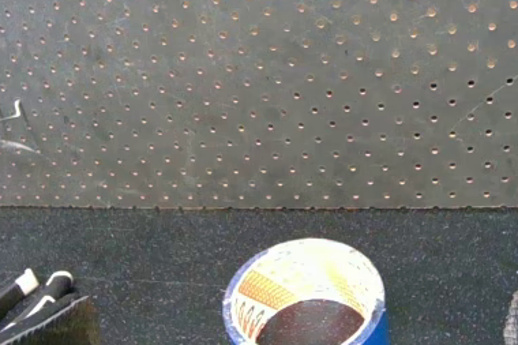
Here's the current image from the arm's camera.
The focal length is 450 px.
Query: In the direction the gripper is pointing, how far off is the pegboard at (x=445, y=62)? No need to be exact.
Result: 24 centimeters.
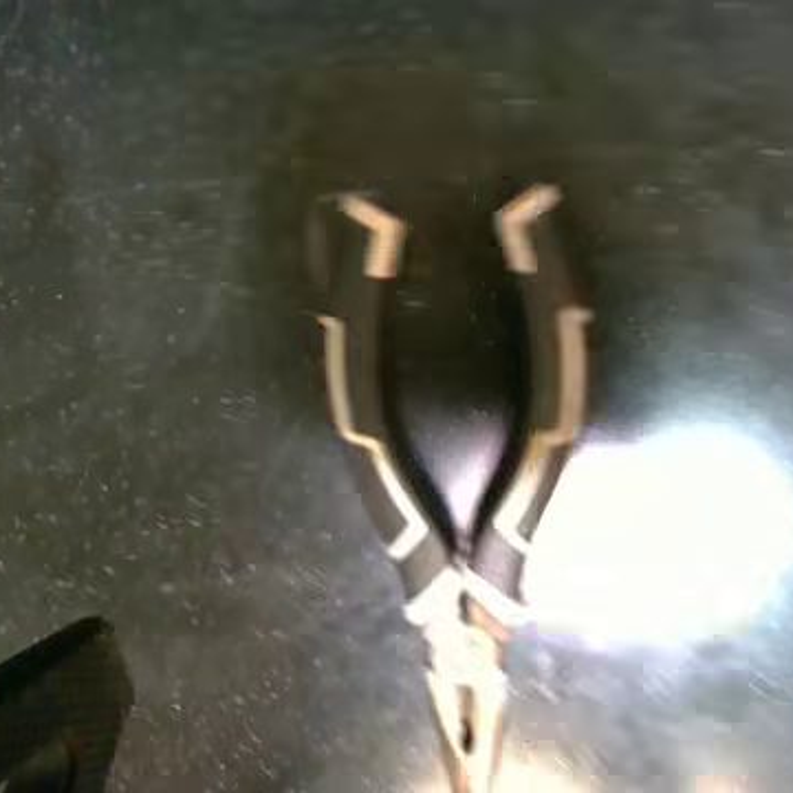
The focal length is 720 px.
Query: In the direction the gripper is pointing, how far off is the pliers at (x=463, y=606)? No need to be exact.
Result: 6 centimeters.
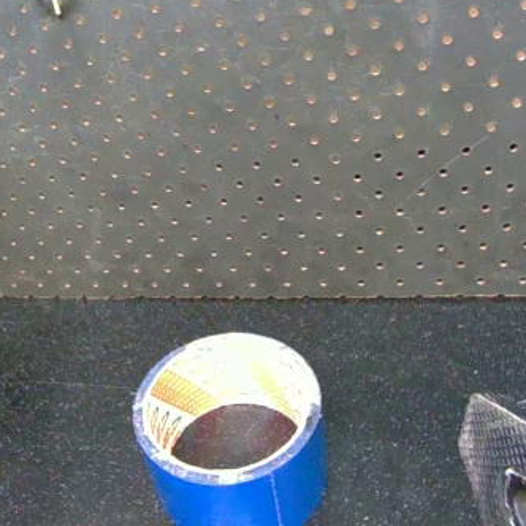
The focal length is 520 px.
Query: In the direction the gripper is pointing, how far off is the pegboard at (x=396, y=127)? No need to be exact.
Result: 24 centimeters.
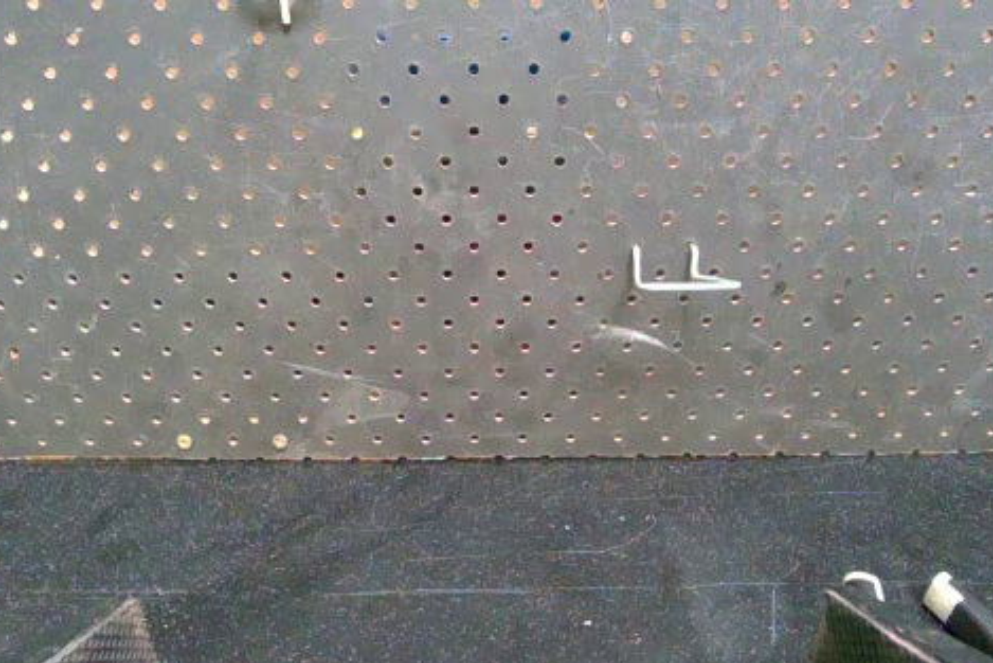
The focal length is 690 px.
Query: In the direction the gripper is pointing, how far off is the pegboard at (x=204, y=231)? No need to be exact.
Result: 24 centimeters.
